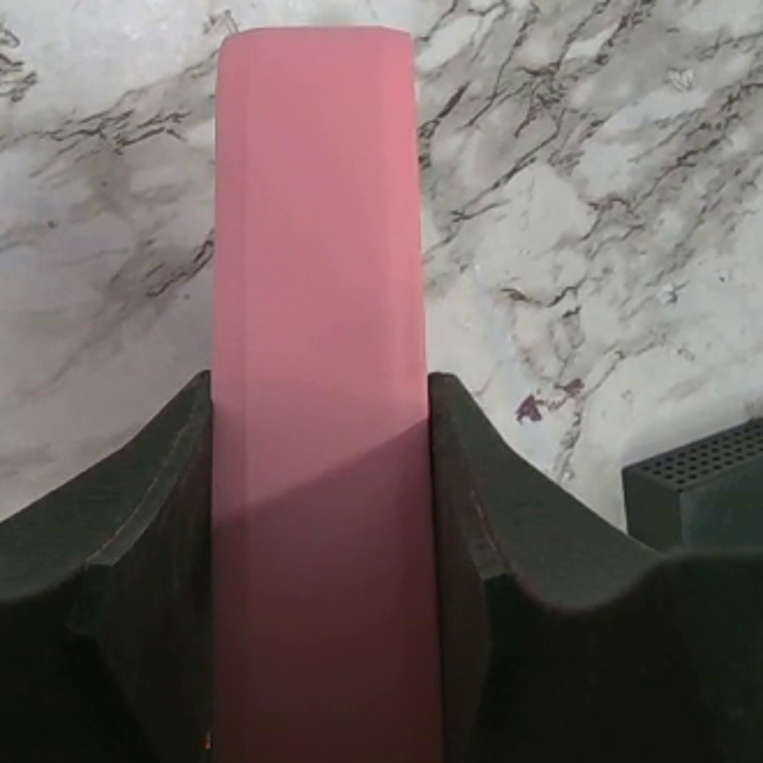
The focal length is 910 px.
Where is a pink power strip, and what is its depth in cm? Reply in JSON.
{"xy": [324, 528], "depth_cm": 11.9}
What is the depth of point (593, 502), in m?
0.284
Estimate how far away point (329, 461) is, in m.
0.121
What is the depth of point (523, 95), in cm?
26.2
